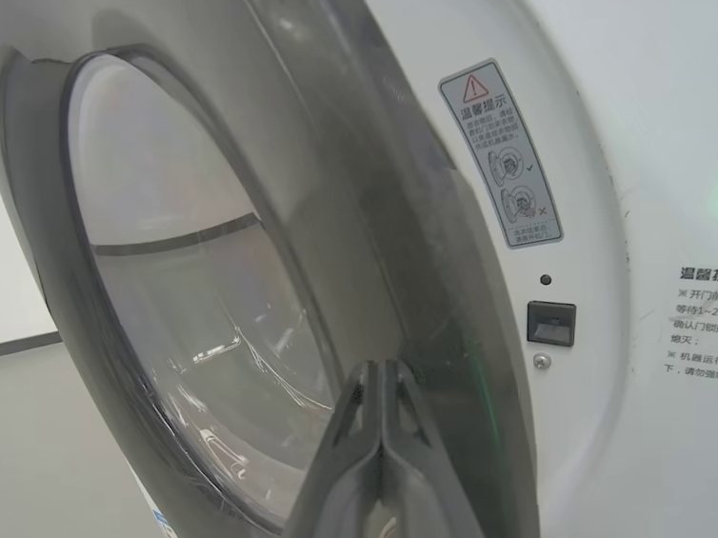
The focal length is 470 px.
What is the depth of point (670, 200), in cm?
18.1
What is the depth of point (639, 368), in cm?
21.6
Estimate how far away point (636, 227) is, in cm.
19.3
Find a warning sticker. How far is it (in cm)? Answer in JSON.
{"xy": [477, 95], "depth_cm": 21.8}
